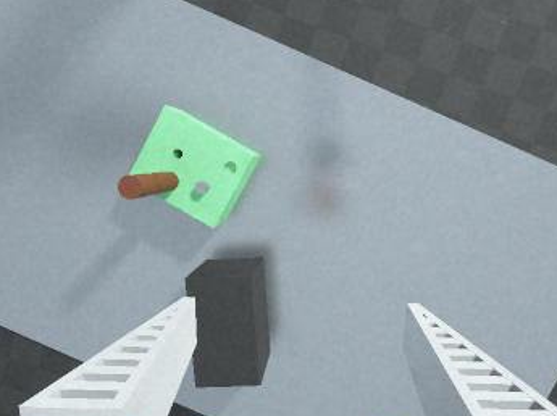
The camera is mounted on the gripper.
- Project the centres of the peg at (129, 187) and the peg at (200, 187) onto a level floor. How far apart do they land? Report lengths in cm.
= 2.9
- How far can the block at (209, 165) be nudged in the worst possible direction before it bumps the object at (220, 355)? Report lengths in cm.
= 3.5
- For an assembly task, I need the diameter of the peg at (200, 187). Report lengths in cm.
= 1.0
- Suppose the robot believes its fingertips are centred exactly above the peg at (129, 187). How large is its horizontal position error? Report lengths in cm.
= 12.6
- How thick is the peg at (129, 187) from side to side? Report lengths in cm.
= 1.6
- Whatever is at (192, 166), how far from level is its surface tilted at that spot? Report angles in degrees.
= 0
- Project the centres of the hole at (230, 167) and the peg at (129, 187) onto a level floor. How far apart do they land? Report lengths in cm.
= 5.2
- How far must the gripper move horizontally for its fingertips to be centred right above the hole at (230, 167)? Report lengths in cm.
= 8.4
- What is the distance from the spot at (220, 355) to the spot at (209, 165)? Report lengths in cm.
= 15.4
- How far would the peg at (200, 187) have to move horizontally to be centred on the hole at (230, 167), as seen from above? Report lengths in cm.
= 2.7
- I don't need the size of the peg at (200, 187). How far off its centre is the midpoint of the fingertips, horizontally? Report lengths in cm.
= 9.7
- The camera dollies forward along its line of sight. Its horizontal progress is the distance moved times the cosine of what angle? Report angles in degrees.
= 80
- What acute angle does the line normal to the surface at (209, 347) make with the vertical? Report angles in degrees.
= 0
